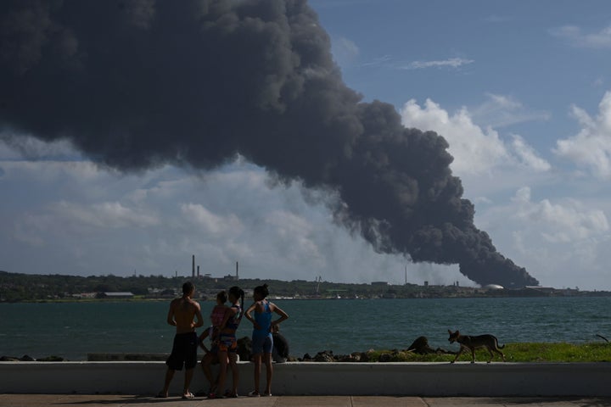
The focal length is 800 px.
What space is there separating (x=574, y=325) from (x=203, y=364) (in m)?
59.2

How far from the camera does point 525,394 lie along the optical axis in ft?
35.0

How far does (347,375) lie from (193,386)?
2180 mm

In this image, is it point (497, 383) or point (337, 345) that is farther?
point (337, 345)

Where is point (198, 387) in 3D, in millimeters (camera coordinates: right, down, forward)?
(-1507, 2591, 11164)

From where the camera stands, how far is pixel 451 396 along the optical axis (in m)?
10.7

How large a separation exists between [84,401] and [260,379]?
2.37m

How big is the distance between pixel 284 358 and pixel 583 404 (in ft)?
14.0

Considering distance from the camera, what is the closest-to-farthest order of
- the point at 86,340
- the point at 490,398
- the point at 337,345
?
the point at 490,398 → the point at 337,345 → the point at 86,340

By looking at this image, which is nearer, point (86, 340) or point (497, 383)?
point (497, 383)

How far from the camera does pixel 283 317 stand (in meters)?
11.1

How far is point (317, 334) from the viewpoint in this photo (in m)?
59.6

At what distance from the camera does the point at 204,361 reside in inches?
430

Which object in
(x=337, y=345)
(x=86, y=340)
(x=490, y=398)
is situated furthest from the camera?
(x=86, y=340)

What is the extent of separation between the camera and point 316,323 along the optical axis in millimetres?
79500

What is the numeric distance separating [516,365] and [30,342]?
52.7 m

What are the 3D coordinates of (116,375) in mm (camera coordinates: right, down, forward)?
(-2648, 2410, 11156)

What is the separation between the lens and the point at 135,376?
36.6 feet

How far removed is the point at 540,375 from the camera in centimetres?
1068

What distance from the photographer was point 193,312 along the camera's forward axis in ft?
35.2

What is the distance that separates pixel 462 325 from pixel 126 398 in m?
61.1

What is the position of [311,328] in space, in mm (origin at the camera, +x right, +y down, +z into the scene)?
(551, 10829, 68812)
